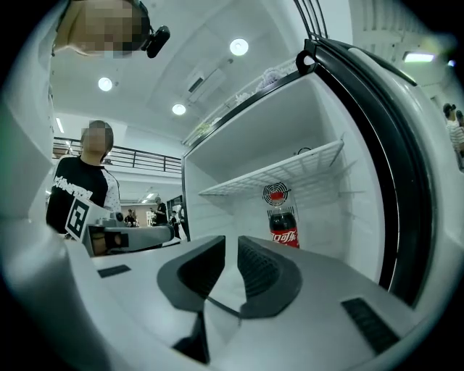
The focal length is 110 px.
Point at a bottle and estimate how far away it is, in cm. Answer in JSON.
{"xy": [283, 223], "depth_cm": 22.0}
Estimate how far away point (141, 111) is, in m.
3.065
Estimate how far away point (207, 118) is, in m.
3.961
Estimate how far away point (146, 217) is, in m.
4.612
